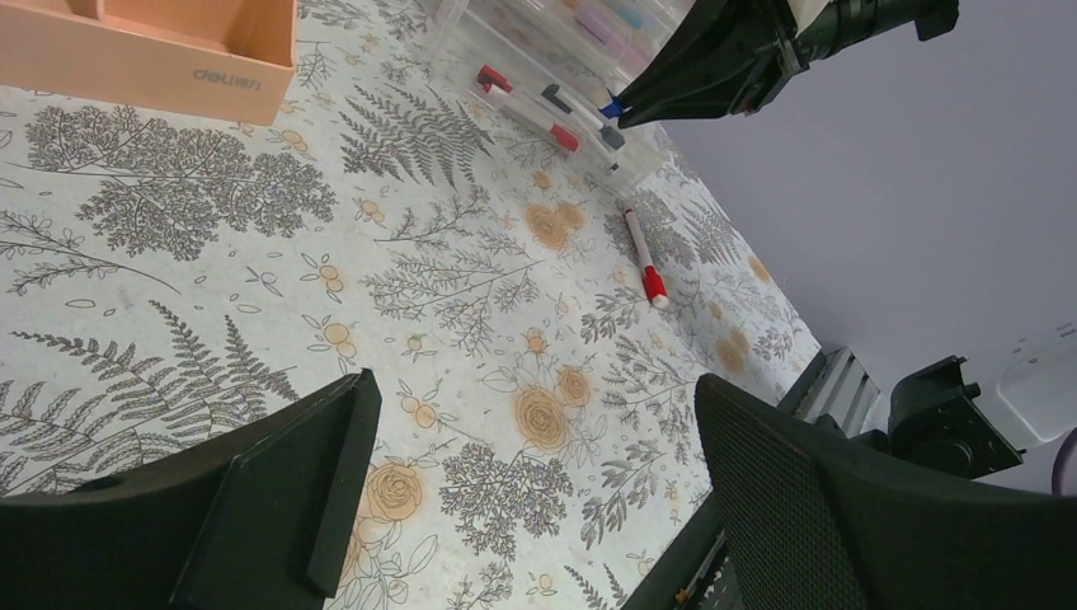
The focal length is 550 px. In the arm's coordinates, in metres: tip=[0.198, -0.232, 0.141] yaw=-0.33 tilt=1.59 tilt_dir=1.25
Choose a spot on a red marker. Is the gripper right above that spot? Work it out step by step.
Red marker: pixel (652, 280)
Spot straight below the gripper: (347, 520)
Error right in the picture ~ 0.213 m
Error up in the picture ~ 0.254 m
Picture right, in the arm's axes = (cos(yaw), sin(yaw)) = (cos(-0.33), sin(-0.33)) = (0.946, -0.324)
Picture up, in the arm's axes = (-sin(yaw), cos(yaw)) = (0.324, 0.946)
Move = error right * picture right + error up * picture up = 0.213 * (0.946, -0.324) + 0.254 * (0.324, 0.946) = (0.284, 0.171) m
Goal = tip + move = (0.198, -0.232) + (0.284, 0.171) = (0.482, -0.061) m
Distance to move = sqrt(0.284**2 + 0.171**2) = 0.332 m
Lined up (within 0.02 m)? 0.332 >= 0.02, so no
